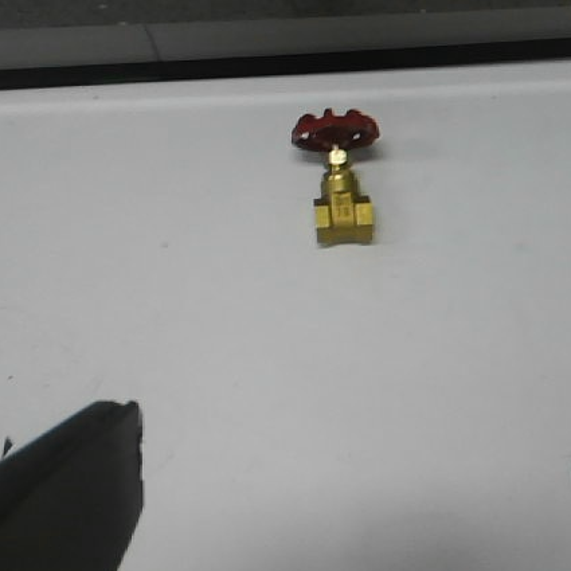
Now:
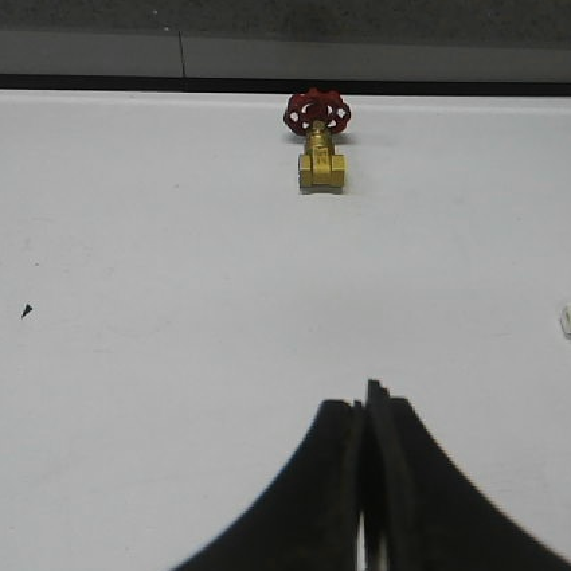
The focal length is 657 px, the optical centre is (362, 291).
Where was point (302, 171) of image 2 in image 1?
[319, 227]
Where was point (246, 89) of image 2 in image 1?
[242, 71]
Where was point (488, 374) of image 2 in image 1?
[551, 519]
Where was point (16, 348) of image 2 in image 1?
hidden
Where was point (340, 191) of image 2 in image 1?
[369, 241]
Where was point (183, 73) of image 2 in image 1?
[157, 57]
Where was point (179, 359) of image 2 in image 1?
[185, 513]
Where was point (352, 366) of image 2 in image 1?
[388, 513]
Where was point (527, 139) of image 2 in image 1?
out of view
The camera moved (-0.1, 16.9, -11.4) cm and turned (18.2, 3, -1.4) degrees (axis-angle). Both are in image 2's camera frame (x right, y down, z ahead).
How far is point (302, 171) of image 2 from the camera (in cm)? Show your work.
Match in image 1: (319, 227)
Lens distortion: small
Corrected for the turn = (319, 227) rotated by (-18.2, -3, 1.4) degrees = (282, 437)
Parallax in y = 437 - 171 = 266 px
Pixels from centre = 437 - 291 = 146 px
Depth = (focal length * move down - pixels from centre * move ahead) / parallax = (657 * 16.9 - 146 * (-11.4)) / 266 = (11103.3 - (-1664.4)) / 266 = 12767.7 / 266 = 48.0 cm
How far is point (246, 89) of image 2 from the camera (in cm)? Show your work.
Match in image 1: (242, 71)
Lens distortion: small
Corrected for the turn = (242, 71) rotated by (-18.2, -3, 1.4) degrees = (216, 283)
Parallax in y = 283 - 89 = 194 px
Pixels from centre = 283 - 291 = -8 px
Depth = (focal length * move down - pixels from centre * move ahead) / parallax = (657 * 16.9 - (-8) * (-11.4)) / 194 = (11103.3 - 91.2) / 194 = 11012.1 / 194 = 56.8 cm
